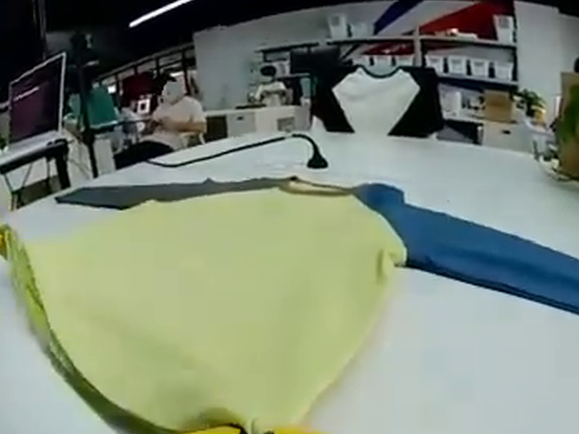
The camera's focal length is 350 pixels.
1. Can you tell me which is farther away, the garment @ (211, 302) or the spot at pixel (221, 39)? Reply in plain English.
Between the garment @ (211, 302) and the spot at pixel (221, 39), the object deeper in the scene is the spot at pixel (221, 39).
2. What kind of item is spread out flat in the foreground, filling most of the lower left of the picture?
A long-sleeved shirt
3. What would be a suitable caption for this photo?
A yellow shirt with blue and grey sleeves lies on a white table in a busy workspace.
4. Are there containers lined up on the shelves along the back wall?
Yes, there are.
5. At what distance from the camera does the spot at pixel (376, 102) appear in inches? Reply in plain English.
From the lens, the spot at pixel (376, 102) is about 46.5 inches away.
